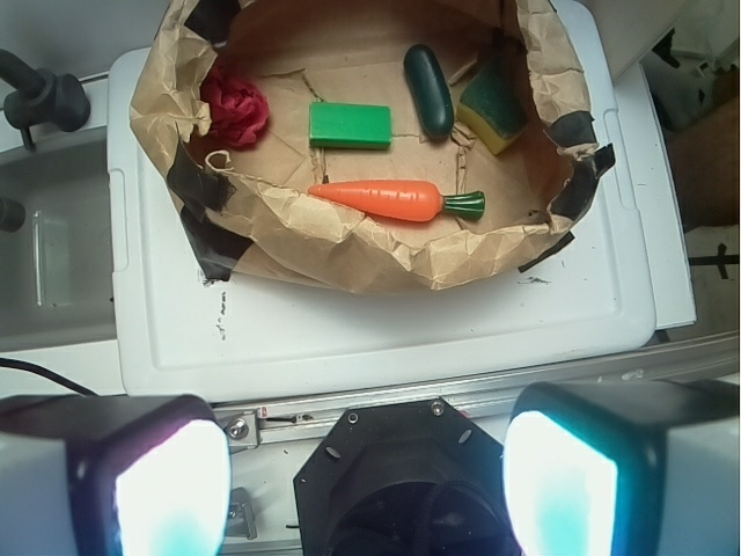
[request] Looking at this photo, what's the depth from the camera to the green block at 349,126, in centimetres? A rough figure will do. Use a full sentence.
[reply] The camera is separated from the green block at 349,126 by 28 cm.
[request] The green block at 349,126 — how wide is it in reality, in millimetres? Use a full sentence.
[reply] To fit around the green block at 349,126, the fingers should spread 33 mm.
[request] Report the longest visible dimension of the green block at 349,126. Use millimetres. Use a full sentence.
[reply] Along its longest axis, the green block at 349,126 measures 61 mm.
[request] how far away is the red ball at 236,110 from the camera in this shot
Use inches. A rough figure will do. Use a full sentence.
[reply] The red ball at 236,110 sits 11 in from the camera.
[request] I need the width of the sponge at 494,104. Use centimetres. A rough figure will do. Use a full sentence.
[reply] To grasp the sponge at 494,104, the gripper must open about 5 cm.
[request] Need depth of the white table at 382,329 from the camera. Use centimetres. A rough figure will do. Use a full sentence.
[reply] The white table at 382,329 is at a depth of 28 cm.
